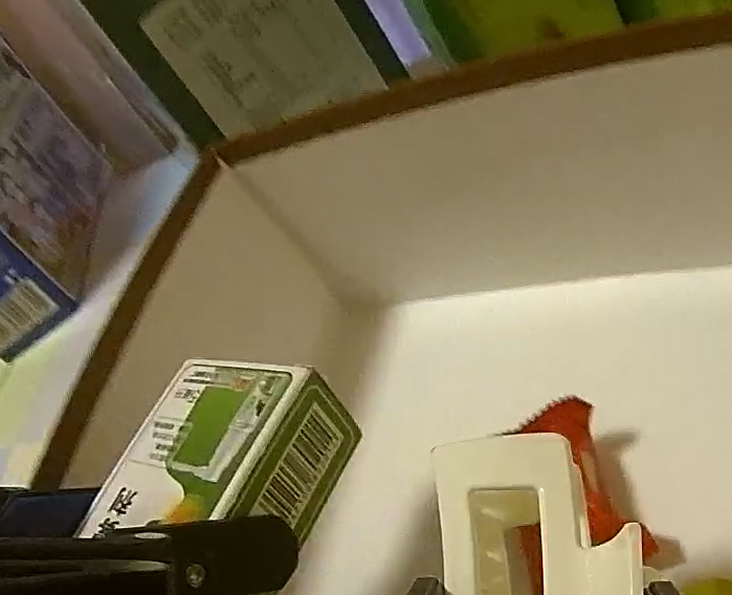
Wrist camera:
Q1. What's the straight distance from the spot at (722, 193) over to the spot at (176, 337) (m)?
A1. 0.215 m or so.

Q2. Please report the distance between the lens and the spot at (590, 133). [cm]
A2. It's 26.2 cm away.

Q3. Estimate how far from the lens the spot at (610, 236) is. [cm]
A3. The depth is 30.0 cm.

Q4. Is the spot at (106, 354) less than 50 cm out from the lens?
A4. yes

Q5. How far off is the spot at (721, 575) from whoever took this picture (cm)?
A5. Depth: 21.6 cm.

